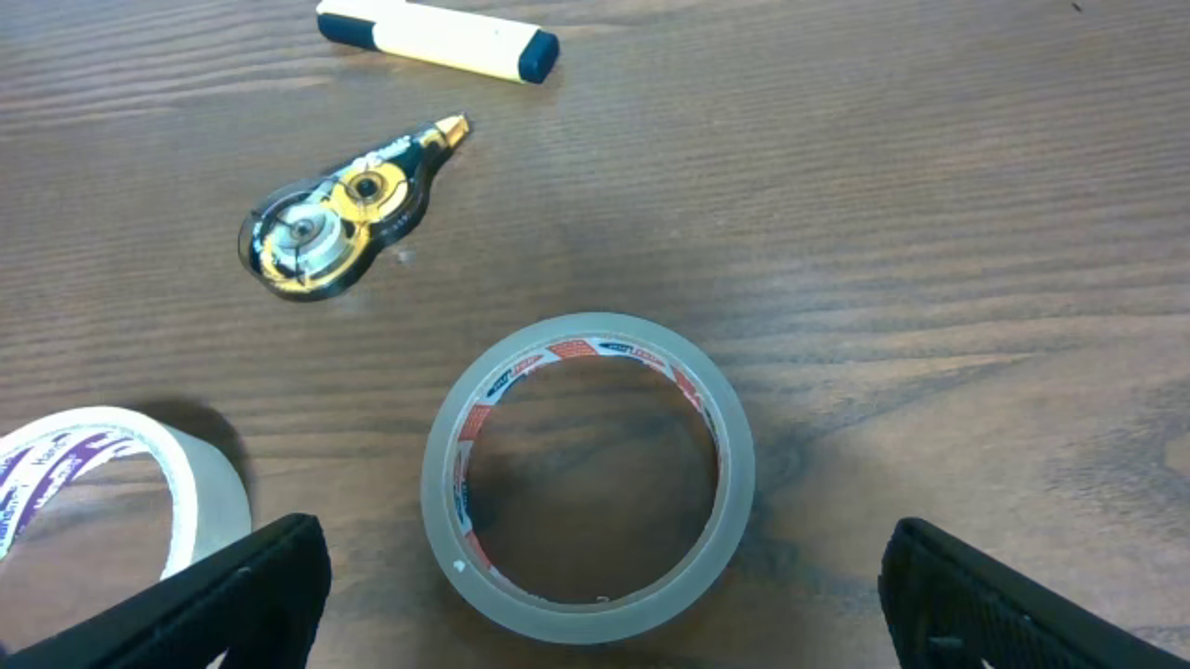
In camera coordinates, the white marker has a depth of 250 millimeters.
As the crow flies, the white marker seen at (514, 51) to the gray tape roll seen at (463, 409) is 157 millimeters.
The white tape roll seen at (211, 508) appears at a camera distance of 167 millimeters.
